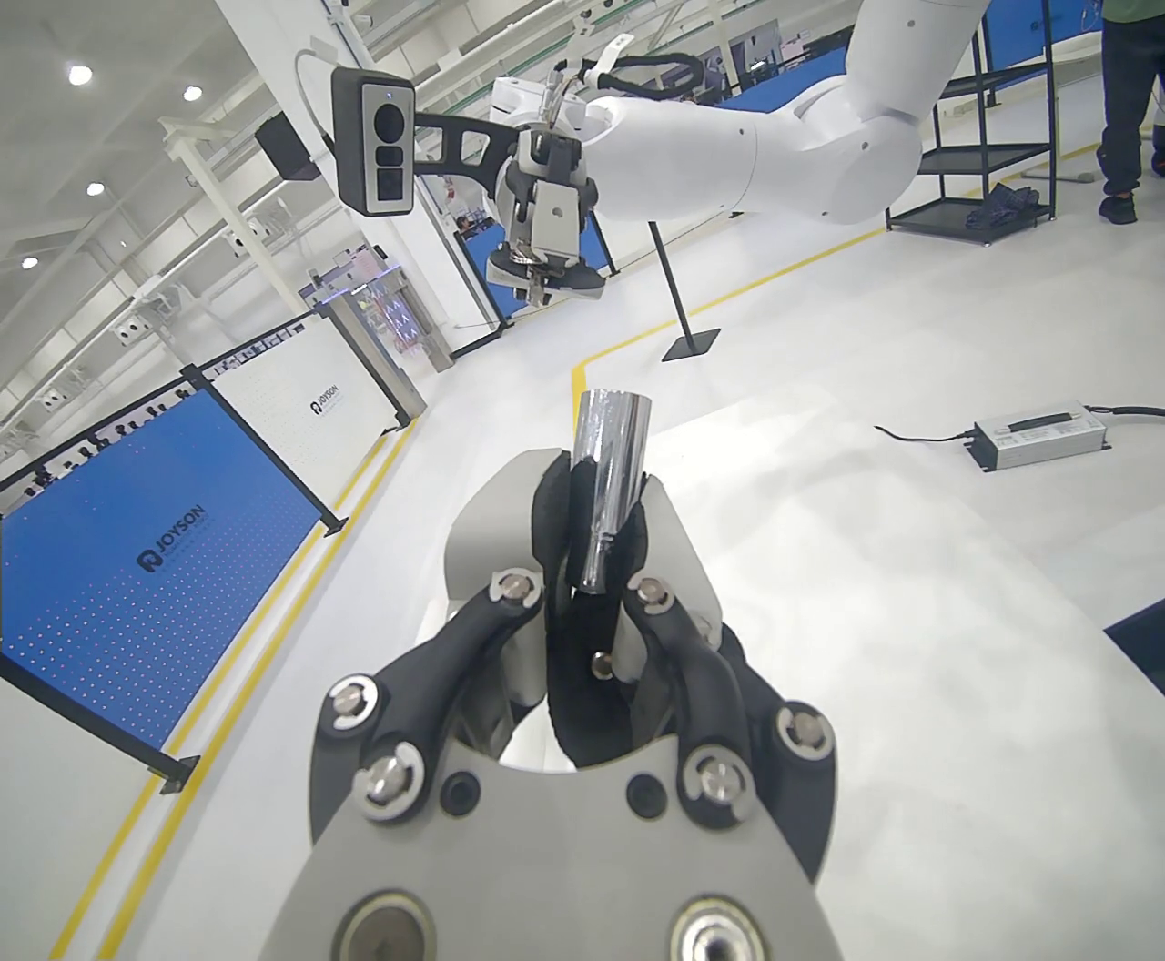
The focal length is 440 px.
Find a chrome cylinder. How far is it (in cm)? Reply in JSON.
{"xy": [612, 419], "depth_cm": 10.8}
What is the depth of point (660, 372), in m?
2.435
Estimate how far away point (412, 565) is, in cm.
199.8
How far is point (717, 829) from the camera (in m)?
0.056
